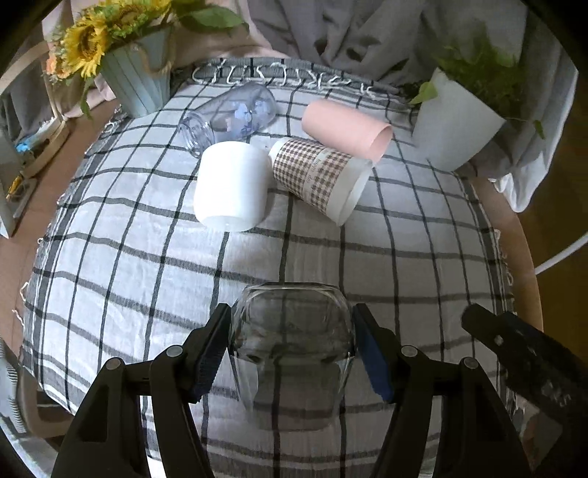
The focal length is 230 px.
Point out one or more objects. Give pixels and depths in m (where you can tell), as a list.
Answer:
- checked cloth [140, 257]: 0.191 m
- white plant pot [456, 125]: 0.227 m
- houndstooth paper cup [320, 177]: 0.188 m
- pink cup [347, 127]: 0.227 m
- clear jar [230, 116]
- white cup [232, 186]: 0.170 m

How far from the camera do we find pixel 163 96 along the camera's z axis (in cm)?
29.5

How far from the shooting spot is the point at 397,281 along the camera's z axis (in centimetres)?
21.1

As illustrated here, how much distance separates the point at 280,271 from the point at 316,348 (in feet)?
0.382

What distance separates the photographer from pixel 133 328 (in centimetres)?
16.2

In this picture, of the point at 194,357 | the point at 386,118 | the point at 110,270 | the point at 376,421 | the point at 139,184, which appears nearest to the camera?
the point at 194,357

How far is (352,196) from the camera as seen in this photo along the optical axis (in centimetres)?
22.9

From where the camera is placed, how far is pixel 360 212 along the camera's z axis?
242 millimetres

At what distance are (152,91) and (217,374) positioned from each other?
1.415 ft

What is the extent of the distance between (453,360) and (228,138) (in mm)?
360

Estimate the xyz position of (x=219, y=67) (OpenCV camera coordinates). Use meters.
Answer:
(-0.143, -0.364, 0.325)

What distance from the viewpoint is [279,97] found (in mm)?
332

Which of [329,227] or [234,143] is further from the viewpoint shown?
[329,227]

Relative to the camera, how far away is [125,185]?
223 millimetres

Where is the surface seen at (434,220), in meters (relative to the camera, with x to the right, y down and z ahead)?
(0.188, -0.039, 0.253)

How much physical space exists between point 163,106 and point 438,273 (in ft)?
1.673

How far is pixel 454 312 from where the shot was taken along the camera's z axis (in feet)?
0.659

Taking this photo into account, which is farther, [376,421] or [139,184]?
[139,184]
